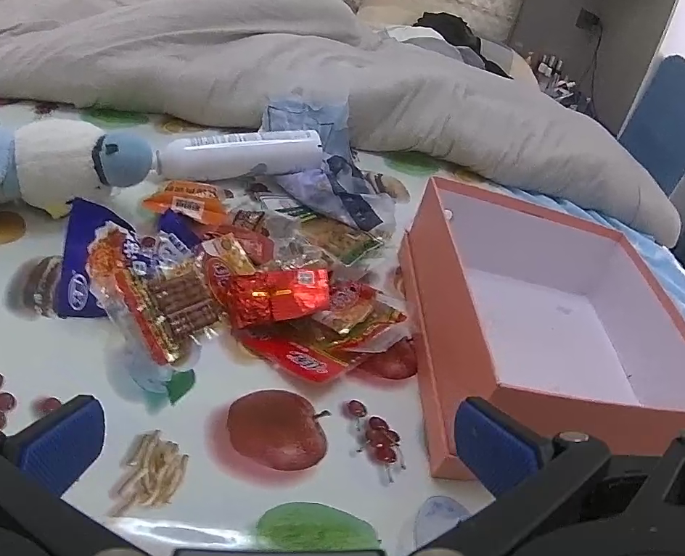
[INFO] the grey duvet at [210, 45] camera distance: 849 mm
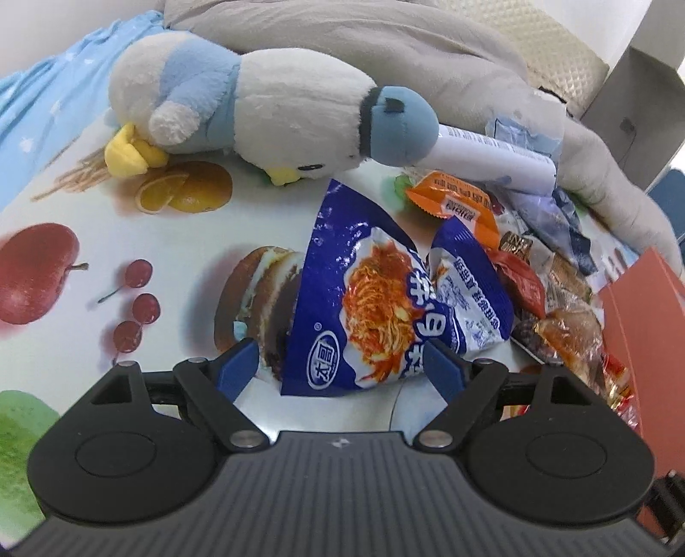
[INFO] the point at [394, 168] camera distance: 339 mm
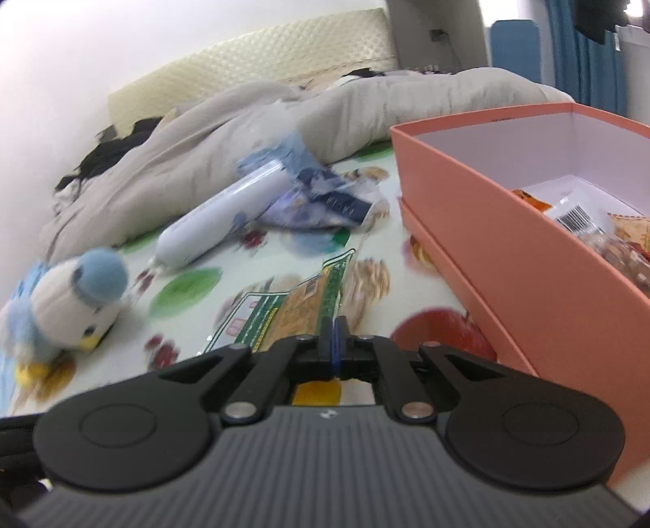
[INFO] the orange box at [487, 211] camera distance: 144 mm
